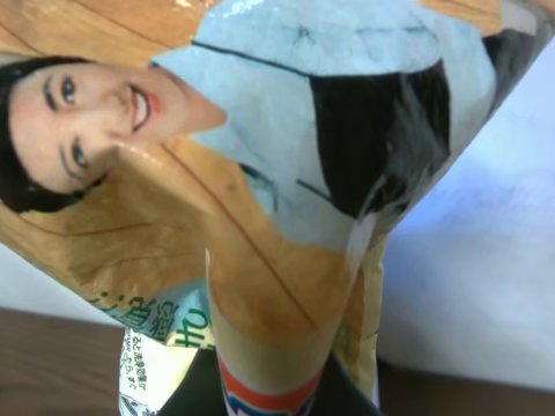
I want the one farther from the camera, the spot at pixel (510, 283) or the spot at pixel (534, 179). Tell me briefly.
I'd go with the spot at pixel (510, 283).
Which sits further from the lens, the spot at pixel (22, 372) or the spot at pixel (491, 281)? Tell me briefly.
It would be the spot at pixel (22, 372).
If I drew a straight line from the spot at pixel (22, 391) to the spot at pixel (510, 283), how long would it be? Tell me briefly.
Roughly 35.9 cm in a straight line.
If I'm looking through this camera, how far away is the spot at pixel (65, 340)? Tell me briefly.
It's about 33.3 cm away.
